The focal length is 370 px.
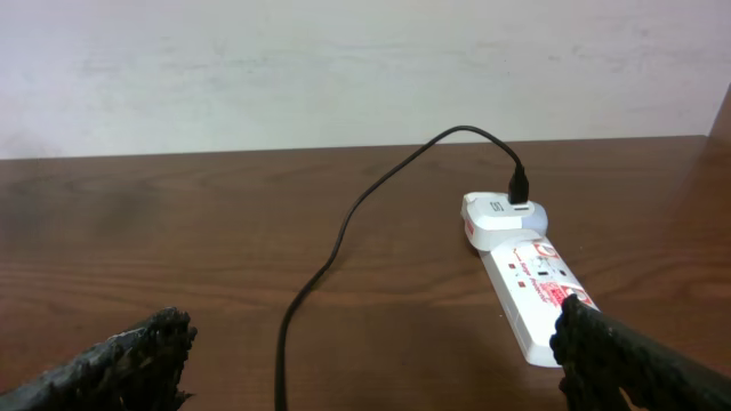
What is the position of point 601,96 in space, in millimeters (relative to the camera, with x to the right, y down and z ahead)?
(373, -168, 574)

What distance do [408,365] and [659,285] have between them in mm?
242

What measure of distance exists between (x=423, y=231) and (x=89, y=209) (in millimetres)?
428

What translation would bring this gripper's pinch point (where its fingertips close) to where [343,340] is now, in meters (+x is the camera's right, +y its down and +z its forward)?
(-0.015, 0.072, 0.193)

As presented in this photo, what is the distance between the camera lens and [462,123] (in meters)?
0.60

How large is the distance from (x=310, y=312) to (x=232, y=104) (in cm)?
39.5

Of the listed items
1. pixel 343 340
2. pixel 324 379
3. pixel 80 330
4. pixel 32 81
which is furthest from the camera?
pixel 32 81

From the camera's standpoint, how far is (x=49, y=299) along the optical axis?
13.43 inches

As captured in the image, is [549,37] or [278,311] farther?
[549,37]

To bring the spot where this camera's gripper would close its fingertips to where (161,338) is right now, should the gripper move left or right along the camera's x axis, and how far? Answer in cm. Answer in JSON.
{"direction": "left", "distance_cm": 4.4}

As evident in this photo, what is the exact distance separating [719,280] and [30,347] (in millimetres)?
589

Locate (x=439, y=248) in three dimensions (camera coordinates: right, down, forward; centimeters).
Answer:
(7.9, 4.6, 38.0)

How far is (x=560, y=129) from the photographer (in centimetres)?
60.2

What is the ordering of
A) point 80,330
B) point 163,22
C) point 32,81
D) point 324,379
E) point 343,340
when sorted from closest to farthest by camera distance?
point 324,379 → point 343,340 → point 80,330 → point 163,22 → point 32,81

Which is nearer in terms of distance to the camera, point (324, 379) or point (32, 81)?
point (324, 379)

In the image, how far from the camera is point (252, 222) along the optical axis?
438mm

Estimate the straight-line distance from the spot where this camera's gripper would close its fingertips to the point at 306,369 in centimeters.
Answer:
19.6

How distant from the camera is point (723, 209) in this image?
41.5 cm

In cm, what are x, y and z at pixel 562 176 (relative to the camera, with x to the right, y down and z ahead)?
(27.0, -3.7, 49.8)

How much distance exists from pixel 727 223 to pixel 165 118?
0.75 metres

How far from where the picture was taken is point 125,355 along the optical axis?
7.2 centimetres

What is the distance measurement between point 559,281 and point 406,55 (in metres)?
0.38

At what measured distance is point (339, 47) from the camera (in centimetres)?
53.5

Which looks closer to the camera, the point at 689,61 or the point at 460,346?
the point at 460,346

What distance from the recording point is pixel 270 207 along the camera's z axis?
0.46 metres

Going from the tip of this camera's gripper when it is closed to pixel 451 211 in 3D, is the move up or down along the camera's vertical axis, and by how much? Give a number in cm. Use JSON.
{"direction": "up", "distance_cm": 2.5}

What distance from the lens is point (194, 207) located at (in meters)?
0.47
